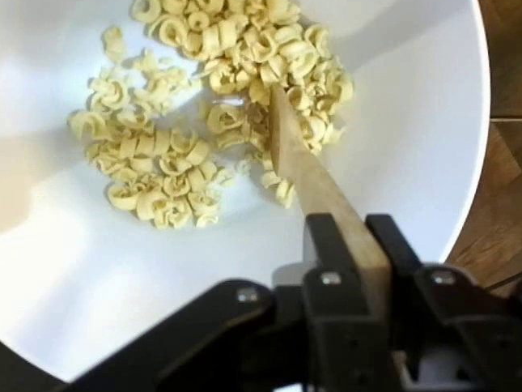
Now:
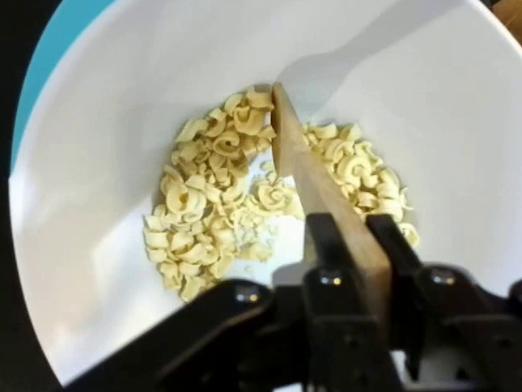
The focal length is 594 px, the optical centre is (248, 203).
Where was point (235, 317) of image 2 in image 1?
on the gripper
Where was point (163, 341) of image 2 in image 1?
on the gripper
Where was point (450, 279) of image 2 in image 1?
on the gripper
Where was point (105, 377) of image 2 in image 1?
on the gripper
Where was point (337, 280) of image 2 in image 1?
on the gripper
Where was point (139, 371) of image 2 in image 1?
on the gripper
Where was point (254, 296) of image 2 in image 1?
on the gripper
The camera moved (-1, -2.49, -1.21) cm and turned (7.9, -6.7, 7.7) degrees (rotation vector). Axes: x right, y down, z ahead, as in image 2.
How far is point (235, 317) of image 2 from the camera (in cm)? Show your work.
Same point in image 1: it moves with the camera, so can't triangulate
Estimated depth ≈ 11.3 cm
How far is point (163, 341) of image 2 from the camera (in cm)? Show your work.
Same point in image 1: it moves with the camera, so can't triangulate
Estimated depth ≈ 10.6 cm
